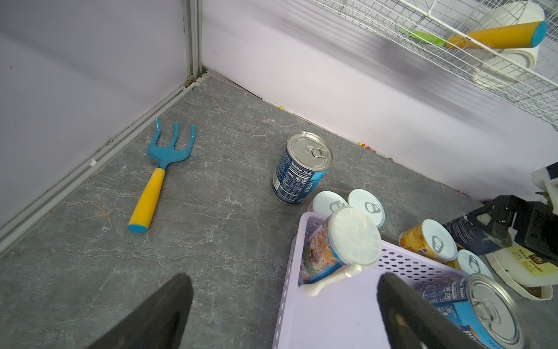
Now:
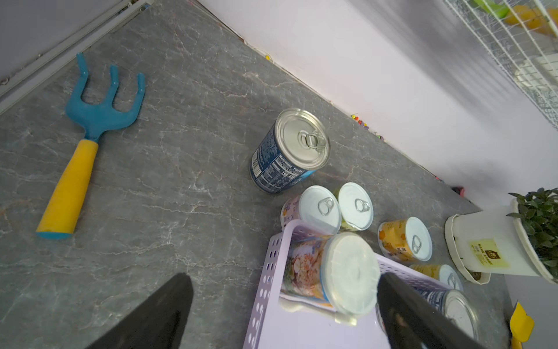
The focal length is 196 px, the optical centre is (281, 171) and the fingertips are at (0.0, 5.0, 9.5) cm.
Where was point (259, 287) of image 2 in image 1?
[285, 280]
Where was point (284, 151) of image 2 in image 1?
[295, 159]
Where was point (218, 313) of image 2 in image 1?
[250, 300]
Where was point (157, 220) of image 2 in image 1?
[202, 223]
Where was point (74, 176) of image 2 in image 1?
[151, 190]
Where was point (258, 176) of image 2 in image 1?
[278, 188]
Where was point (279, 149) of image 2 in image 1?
[291, 158]
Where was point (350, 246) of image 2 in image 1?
[351, 215]
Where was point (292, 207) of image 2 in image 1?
[308, 209]
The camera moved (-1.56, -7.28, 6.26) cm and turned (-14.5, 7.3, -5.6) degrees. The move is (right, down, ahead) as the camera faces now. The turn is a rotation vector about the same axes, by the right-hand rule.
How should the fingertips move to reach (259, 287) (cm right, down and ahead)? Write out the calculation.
Same point in image 1: (285, 280)
Lens distortion: small
Corrected for the turn = (285, 280) rotated by (14.5, -7.3, 5.6) degrees = (253, 221)
Shift in y = 221 − 287 = -66 px
Pixels from centre = 221 − 171 = 50 px
Depth = (focal length × move down − pixels from centre × move ahead) ÷ shift = (196 × (-7.28) − 50 × 6.26) ÷ (-66) = (-1426.88 − 313) ÷ (-66) = -1739.88 ÷ (-66) = 26.4 cm
Right of the camera ≈ -2.9 cm
Down from the camera ≈ 14.6 cm
Offset = (right, down, depth) − fingertips = (-2.9, 14.6, 26.4) − (0.0, 5.0, 9.5) = (-2.9, 9.6, 16.9) cm
Between the fingers? no
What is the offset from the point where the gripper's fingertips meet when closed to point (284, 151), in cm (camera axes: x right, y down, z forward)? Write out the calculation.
Same point in image 1: (295, 159)
Lens distortion: small
Corrected for the turn = (295, 159) rotated by (14.5, -7.3, 5.6) degrees = (274, 108)
Shift in y = 108 − 151 = -43 px
Pixels from centre = 108 − 171 = -63 px
Depth = (focal length × move down − pixels from centre × move ahead) ÷ shift = (196 × (-7.28) − (-63) × 6.26) ÷ (-43) = (-1426.88 − (-394.38)) ÷ (-43) = -1032.5 ÷ (-43) = 24.0 cm
Right of the camera = (x − centre x) × depth ÷ focal length = (284 − 281) × 24.0 ÷ 196 = 0.4 cm
Down from the camera = (y − centre y) × depth ÷ focal length = (151 − 171) × 24.0 ÷ 196 = -2.4 cm
Offset = (right, down, depth) − fingertips = (0.4, -2.4, 24.0) − (0.0, 5.0, 9.5) = (0.4, -7.4, 14.5) cm
Between the fingers? no
